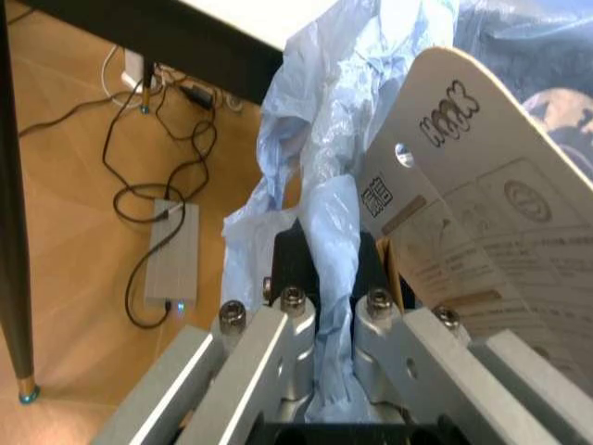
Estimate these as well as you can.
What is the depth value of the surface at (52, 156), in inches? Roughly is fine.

Maybe 35 in.

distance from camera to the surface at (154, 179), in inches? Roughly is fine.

Looks like 39 in.

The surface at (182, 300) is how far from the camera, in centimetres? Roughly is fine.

Roughly 82 cm from the viewpoint.

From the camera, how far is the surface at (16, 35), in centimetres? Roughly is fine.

The depth is 104 cm.

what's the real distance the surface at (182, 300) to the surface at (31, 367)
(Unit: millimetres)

About 320 mm.

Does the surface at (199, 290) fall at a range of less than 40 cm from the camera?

No

